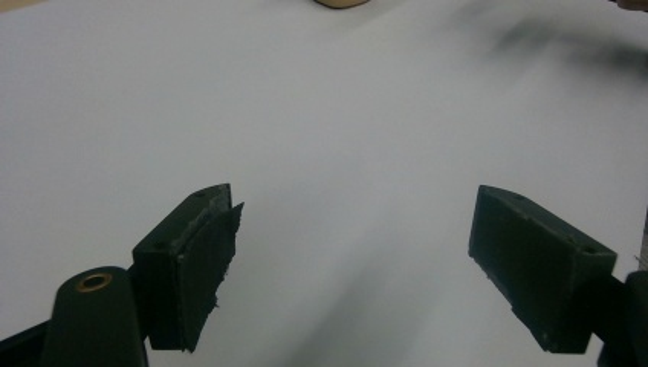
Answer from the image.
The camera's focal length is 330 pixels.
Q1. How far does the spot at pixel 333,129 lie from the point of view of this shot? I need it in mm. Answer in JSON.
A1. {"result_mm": 241}

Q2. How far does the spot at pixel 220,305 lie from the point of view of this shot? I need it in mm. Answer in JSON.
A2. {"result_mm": 161}

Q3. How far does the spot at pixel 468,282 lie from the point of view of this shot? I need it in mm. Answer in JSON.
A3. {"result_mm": 181}

